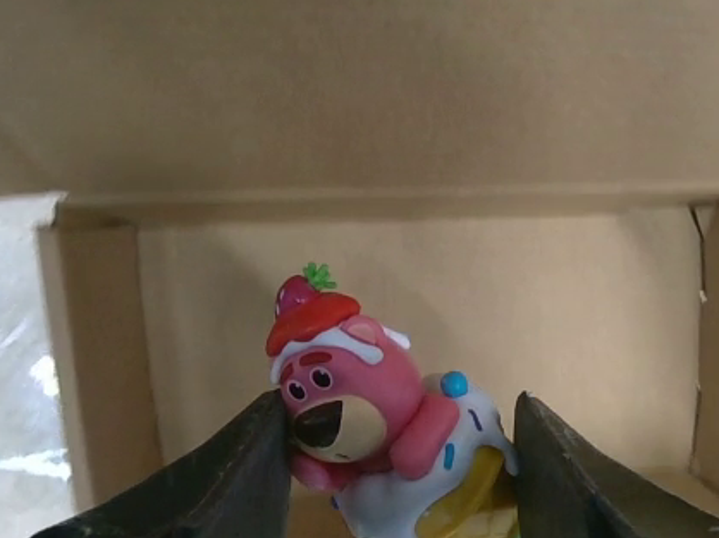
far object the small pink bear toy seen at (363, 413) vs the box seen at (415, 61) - The small pink bear toy
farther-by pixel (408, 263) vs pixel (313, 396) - 9.2 cm
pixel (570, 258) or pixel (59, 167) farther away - Pixel (570, 258)
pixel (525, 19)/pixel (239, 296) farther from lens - Pixel (239, 296)
